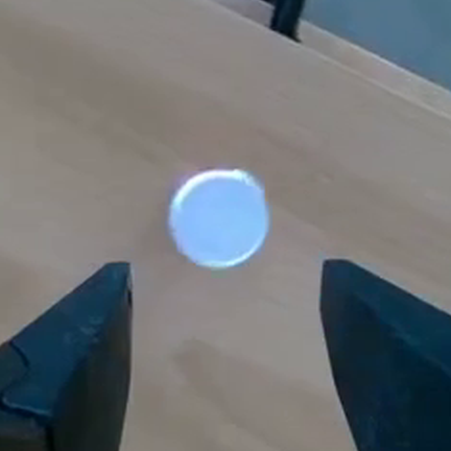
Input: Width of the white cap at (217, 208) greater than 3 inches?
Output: nope
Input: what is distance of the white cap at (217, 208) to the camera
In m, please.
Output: 0.170 metres
